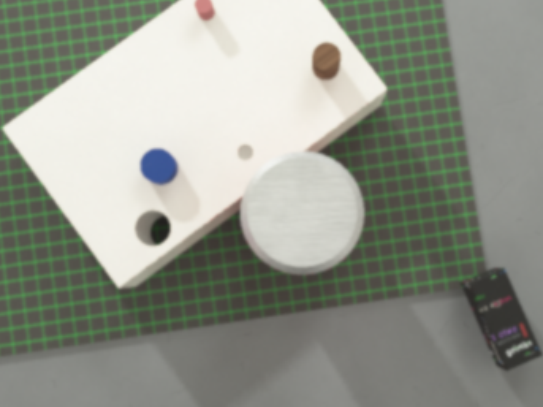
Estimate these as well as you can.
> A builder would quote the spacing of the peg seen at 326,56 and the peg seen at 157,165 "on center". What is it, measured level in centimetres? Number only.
12.7
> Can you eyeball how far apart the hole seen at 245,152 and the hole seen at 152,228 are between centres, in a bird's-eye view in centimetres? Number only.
7.7
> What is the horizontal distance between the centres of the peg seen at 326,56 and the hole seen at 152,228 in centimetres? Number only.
15.5
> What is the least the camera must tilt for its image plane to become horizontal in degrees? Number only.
7
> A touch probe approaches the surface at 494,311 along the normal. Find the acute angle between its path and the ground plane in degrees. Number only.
90
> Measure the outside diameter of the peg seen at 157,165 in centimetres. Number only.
2.2
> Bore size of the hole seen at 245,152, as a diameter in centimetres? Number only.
1.1
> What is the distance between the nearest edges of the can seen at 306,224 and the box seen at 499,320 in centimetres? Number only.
8.5
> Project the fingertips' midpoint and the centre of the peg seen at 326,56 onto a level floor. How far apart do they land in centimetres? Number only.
18.8
